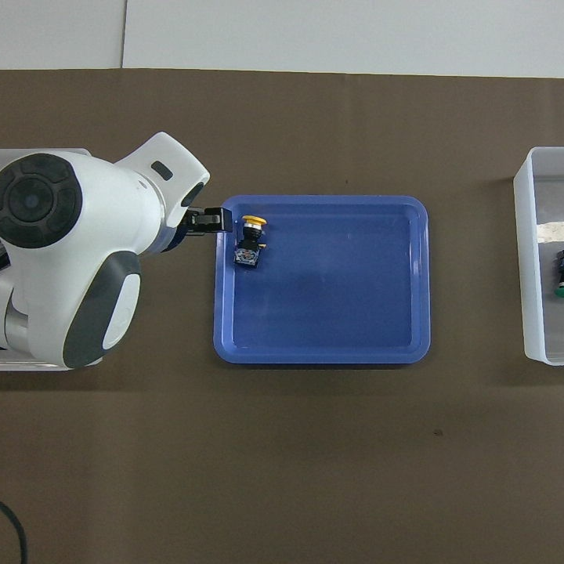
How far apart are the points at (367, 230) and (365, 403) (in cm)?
28.2
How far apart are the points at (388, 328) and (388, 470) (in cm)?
22.3
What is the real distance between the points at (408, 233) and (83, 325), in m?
0.567
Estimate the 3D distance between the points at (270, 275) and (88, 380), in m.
0.330
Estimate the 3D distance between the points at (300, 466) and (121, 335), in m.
0.454
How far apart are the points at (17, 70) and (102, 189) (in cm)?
71.0
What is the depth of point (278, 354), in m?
0.840
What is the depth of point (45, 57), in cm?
93.3
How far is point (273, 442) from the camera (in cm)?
84.8
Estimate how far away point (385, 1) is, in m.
0.963
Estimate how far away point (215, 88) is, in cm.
92.5
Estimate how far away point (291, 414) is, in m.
0.852
